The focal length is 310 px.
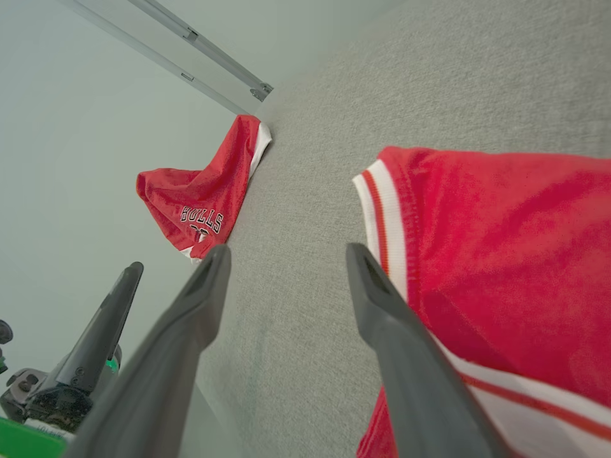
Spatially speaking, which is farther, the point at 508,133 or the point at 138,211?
the point at 138,211

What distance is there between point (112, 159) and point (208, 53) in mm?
422

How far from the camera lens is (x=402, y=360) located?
0.07m

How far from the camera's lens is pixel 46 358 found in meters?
0.75

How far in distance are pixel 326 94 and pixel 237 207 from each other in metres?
0.18

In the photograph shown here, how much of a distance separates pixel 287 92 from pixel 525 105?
0.35 metres

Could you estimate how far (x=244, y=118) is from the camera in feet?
1.34

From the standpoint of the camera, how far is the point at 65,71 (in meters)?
0.73

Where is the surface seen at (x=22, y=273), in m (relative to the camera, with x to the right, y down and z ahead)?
(-0.711, 0.114, 0.712)

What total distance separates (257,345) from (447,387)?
245 mm

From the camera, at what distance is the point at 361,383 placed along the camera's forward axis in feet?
0.62

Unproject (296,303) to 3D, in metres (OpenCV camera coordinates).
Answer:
(-0.007, 0.061, 0.255)

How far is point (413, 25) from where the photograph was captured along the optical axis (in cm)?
28.1

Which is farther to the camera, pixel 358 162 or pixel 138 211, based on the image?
pixel 138 211

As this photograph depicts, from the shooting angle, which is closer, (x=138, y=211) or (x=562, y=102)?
(x=562, y=102)

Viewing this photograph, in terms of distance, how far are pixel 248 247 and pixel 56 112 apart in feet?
2.46

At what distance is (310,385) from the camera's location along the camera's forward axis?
21.9 cm

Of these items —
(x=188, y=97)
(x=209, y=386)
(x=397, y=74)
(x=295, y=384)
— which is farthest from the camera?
(x=188, y=97)

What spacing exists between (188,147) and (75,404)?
0.83 m

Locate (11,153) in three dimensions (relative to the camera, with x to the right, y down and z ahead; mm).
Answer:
(-721, -186, 687)

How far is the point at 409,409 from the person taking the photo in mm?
66

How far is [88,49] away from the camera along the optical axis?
2.469ft

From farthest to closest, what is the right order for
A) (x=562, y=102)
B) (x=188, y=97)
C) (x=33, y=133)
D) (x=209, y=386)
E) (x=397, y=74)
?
(x=188, y=97), (x=33, y=133), (x=209, y=386), (x=397, y=74), (x=562, y=102)
